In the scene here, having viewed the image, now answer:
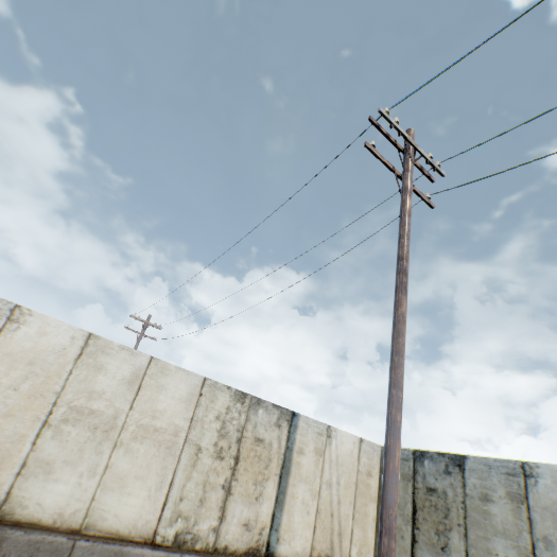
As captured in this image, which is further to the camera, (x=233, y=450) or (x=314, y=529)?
(x=314, y=529)

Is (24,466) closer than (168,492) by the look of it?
Yes

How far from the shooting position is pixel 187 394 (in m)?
6.83

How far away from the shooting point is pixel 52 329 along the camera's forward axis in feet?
19.0

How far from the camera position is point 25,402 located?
527cm

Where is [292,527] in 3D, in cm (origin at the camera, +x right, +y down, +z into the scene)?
(29, 549, 732)

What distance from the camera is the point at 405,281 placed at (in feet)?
19.6

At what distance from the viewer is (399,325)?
18.2 ft

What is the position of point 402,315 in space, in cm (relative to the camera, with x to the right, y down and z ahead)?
(203, 63, 563)

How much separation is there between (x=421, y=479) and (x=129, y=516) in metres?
6.71

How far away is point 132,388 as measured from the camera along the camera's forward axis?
6247 millimetres

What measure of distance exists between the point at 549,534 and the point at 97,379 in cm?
865

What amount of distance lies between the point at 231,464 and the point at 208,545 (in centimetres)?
141

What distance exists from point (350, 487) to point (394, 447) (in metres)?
4.99

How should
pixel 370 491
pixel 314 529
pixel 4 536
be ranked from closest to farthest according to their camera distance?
pixel 4 536 < pixel 314 529 < pixel 370 491

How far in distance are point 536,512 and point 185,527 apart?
6608mm

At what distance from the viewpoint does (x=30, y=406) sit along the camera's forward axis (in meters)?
5.28

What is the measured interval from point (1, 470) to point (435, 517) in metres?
8.62

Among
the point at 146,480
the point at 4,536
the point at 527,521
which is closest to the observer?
the point at 4,536

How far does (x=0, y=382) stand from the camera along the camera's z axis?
16.9 ft

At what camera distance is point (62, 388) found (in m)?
5.61

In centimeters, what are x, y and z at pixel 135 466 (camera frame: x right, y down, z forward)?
(-256, 337, 590)

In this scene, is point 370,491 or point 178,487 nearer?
point 178,487
